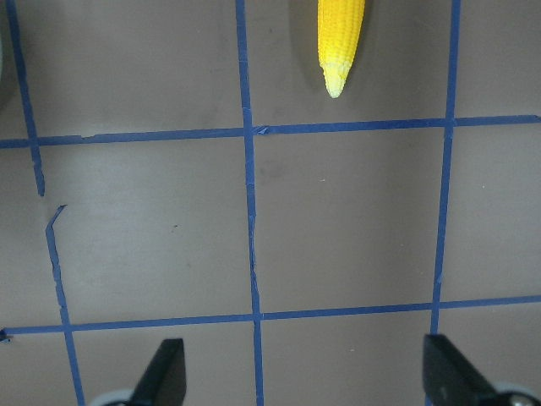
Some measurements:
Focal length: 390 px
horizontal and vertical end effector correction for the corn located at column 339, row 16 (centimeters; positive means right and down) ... (+5, -22)
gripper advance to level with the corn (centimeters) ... 25
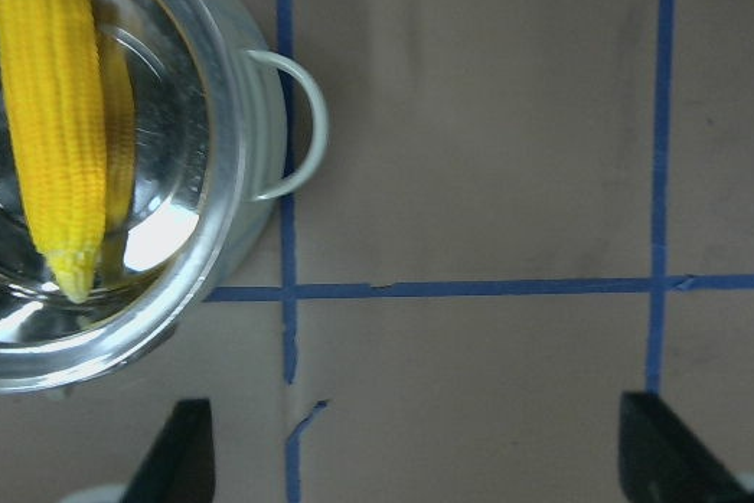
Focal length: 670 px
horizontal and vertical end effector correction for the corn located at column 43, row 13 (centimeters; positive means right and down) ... (-18, -12)
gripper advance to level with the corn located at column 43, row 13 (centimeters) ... 19
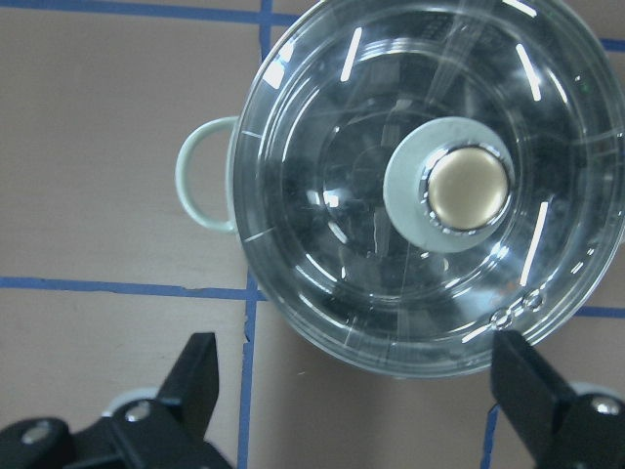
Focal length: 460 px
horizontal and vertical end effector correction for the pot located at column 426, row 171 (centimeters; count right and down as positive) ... (+4, -5)
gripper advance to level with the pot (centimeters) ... 7
